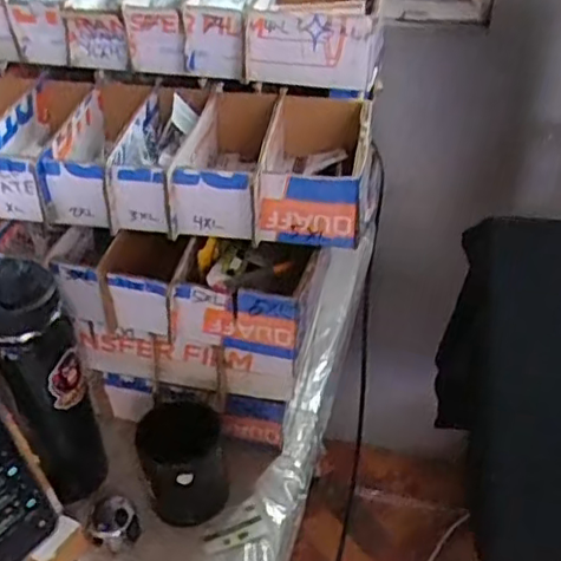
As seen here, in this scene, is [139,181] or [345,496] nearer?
[139,181]

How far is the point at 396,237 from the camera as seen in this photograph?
120.2 centimetres

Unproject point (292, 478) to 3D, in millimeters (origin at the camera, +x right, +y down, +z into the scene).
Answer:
(12, 208, 740)

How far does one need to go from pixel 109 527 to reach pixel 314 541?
35.19 inches

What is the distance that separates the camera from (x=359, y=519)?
5.066ft

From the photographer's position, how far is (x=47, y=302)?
593 millimetres

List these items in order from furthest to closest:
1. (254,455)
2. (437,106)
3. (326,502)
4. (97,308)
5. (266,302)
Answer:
(326,502), (437,106), (254,455), (97,308), (266,302)

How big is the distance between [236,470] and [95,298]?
0.829ft

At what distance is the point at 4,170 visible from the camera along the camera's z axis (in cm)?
64.2

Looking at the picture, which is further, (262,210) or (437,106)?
(437,106)

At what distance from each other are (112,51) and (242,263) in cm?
28.2

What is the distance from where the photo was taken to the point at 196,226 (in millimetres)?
649

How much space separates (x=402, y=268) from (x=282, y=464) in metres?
0.56

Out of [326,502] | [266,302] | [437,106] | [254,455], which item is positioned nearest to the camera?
[266,302]

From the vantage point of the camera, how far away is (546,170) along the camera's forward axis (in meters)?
1.12

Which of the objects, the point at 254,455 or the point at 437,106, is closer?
the point at 254,455

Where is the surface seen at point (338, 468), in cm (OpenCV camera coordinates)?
(13.4, 43.3, 162.8)

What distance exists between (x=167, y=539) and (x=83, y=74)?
0.51m

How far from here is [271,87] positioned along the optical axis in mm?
742

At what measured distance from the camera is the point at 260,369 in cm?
69.3

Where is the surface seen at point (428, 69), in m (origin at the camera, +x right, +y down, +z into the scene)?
(0.233, -0.334, 1.098)

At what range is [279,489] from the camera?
0.73 meters

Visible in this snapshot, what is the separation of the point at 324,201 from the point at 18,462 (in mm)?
345
